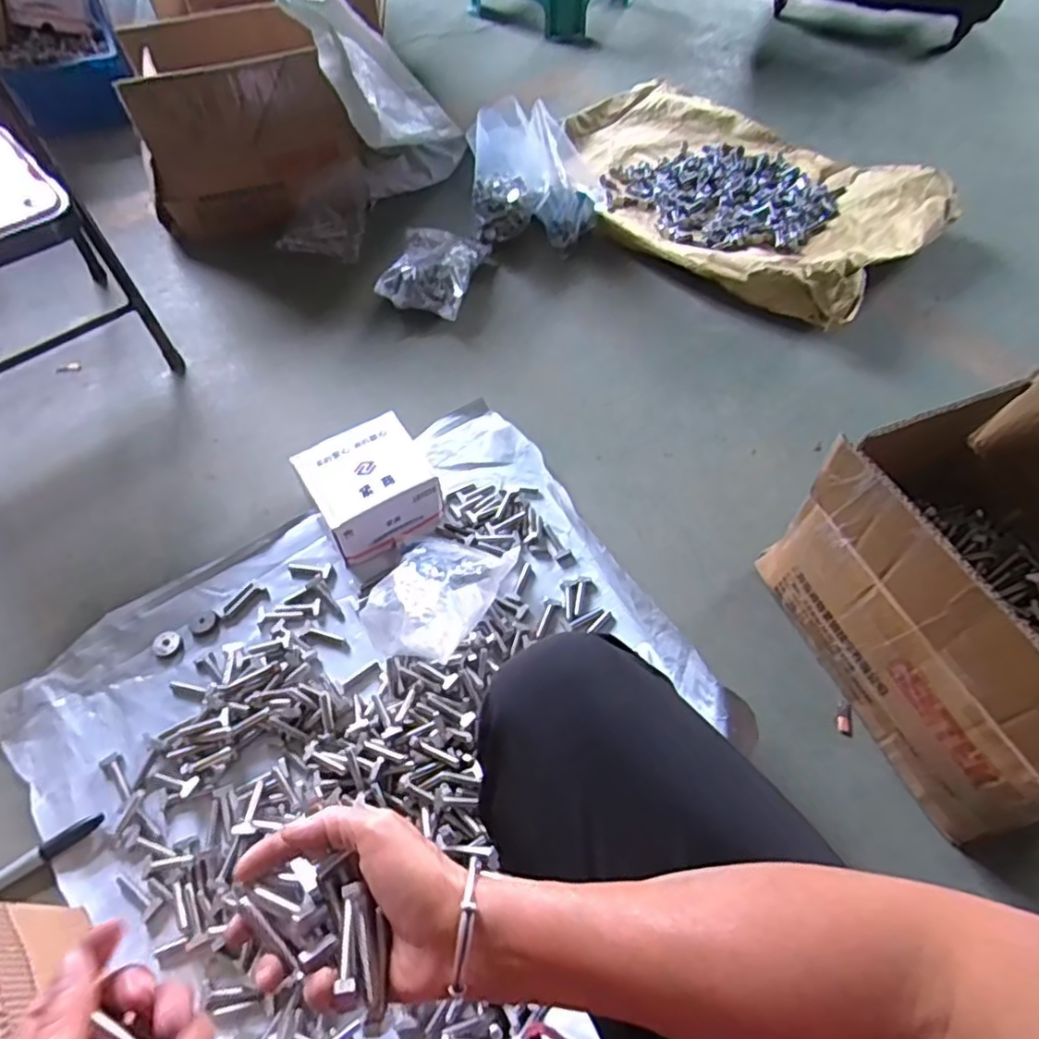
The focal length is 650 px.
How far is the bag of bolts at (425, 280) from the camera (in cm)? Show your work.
Edge pixels: (448, 231), (406, 310)
True size ≈ 15.2 cm
Size in the image = √((448 − 406)² + (310 − 231)²) = 89 px
Depth = focal length × true size / size in the image = 650 × 15.2 / 89 = 111.0 cm
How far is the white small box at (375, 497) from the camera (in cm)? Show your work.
Edge pixels: (343, 432), (400, 546)
True size ≈ 16.5 cm
Size in the image = √((400 − 343)² + (546 − 432)²) = 127 px
Depth = focal length × true size / size in the image = 650 × 16.5 / 127 = 84.4 cm
